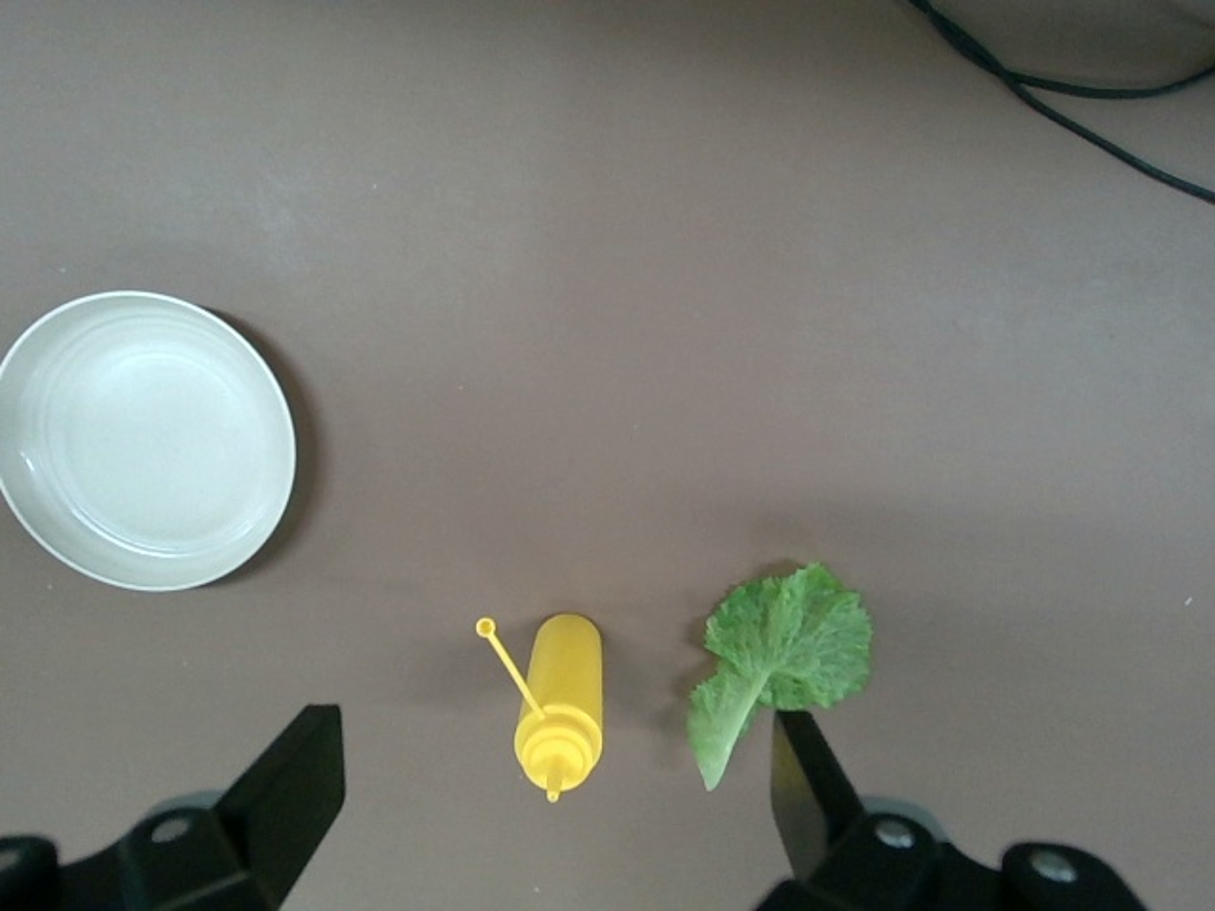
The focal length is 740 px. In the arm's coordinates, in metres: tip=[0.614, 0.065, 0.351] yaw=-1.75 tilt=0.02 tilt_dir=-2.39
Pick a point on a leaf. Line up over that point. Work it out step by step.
Leaf: pixel (786, 636)
Going straight down, the gripper lands at: (584, 481)
Gap right in the picture ~ 0.138 m
Gap up in the picture ~ -0.108 m
Picture right, in the arm's axes = (cos(yaw), sin(yaw)) = (cos(-1.75), sin(-1.75)) = (-0.178, -0.984)
Picture up, in the arm's axes = (-sin(yaw), cos(yaw)) = (0.984, -0.178)
Move = gap right * picture right + gap up * picture up = 0.138 * (-0.178, -0.984) + (-0.108) * (0.984, -0.178) = (-0.131, -0.117) m
Target = tip + move = (0.614, 0.065) + (-0.131, -0.117) = (0.483, -0.052) m
Length of the move = sqrt((-0.131)**2 + (-0.117)**2) = 0.176 m
Lined up before moving (within 0.02 m)? 0.176 >= 0.02, so no
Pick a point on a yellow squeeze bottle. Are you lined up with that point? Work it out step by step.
Yellow squeeze bottle: pixel (559, 735)
Going straight down, the gripper lands at: (584, 481)
Gap right in the picture ~ -0.013 m
Gap up in the picture ~ -0.110 m
Picture right, in the arm's axes = (cos(yaw), sin(yaw)) = (cos(-1.75), sin(-1.75)) = (-0.178, -0.984)
Picture up, in the arm's axes = (-sin(yaw), cos(yaw)) = (0.984, -0.178)
Move = gap right * picture right + gap up * picture up = -0.013 * (-0.178, -0.984) + (-0.110) * (0.984, -0.178) = (-0.106, 0.032) m
Target = tip + move = (0.614, 0.065) + (-0.106, 0.032) = (0.508, 0.097) m
Length of the move = sqrt((-0.106)**2 + 0.032**2) = 0.111 m
Lined up (within 0.02 m)? 0.111 >= 0.02, so no
